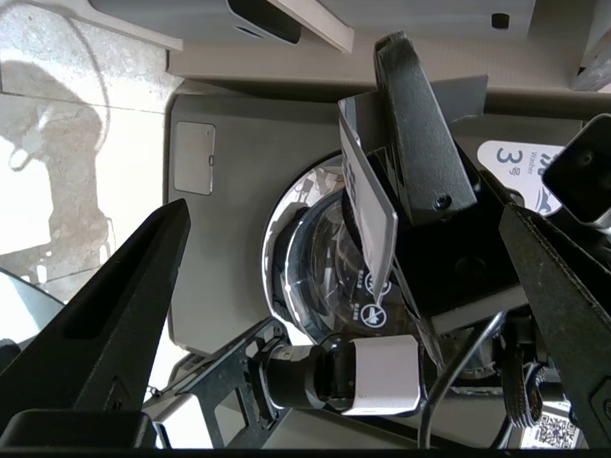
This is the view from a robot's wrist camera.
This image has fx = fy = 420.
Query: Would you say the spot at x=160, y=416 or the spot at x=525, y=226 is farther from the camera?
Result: spot at x=160, y=416
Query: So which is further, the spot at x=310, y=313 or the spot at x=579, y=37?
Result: spot at x=310, y=313
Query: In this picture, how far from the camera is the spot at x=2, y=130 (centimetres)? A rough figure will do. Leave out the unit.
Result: 70
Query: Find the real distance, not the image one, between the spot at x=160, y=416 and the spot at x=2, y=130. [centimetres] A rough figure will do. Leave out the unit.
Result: 59
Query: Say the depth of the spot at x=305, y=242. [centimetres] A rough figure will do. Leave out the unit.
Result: 86
